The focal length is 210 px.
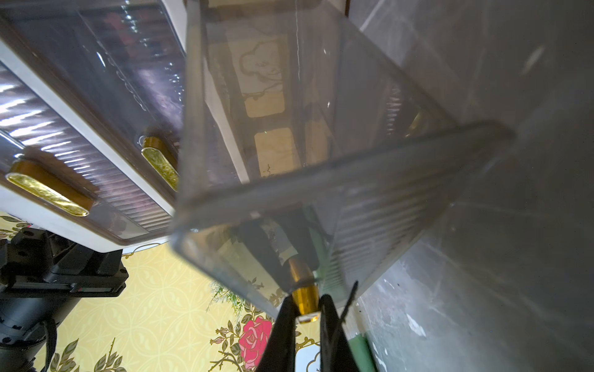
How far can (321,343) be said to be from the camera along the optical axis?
0.070m

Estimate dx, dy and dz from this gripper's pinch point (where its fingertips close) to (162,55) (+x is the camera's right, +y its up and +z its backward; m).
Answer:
(-0.076, 0.116, -0.016)

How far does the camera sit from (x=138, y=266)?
0.790 meters

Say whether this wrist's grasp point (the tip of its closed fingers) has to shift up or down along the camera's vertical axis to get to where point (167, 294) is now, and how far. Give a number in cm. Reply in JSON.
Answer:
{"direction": "down", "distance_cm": 31.0}

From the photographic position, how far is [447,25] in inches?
2.40

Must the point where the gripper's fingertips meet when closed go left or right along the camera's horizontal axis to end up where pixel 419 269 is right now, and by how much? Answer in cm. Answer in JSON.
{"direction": "right", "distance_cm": 5.4}

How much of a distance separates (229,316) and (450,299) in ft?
2.636

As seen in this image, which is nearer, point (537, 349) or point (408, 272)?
point (537, 349)

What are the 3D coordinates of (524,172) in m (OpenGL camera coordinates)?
(0.052, 0.003, -0.049)

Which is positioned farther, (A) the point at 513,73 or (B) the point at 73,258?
(B) the point at 73,258

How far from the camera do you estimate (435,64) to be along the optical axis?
0.222 ft

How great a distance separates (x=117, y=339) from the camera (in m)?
0.689

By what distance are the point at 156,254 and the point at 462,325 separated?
3.231 ft

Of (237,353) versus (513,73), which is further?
(237,353)

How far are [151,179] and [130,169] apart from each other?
0.059 ft

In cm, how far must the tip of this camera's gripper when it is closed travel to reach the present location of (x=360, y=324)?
16.0

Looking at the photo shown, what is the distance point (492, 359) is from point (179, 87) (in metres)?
0.184

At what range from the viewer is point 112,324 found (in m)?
0.708

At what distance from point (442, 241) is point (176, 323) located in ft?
2.950

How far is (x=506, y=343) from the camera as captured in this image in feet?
0.207

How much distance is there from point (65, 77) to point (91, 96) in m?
0.012

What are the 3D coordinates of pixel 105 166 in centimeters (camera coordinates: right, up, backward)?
(-14.4, 1.4, -15.1)

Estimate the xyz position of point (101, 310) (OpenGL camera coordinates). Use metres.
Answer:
(-0.705, -0.400, -0.728)

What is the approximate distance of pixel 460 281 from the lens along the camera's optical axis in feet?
0.248

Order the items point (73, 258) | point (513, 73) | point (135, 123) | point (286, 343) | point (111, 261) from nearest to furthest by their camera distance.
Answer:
point (513, 73)
point (286, 343)
point (135, 123)
point (73, 258)
point (111, 261)

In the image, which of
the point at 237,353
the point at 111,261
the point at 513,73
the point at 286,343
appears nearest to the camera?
the point at 513,73

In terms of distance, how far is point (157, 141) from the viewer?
146 mm
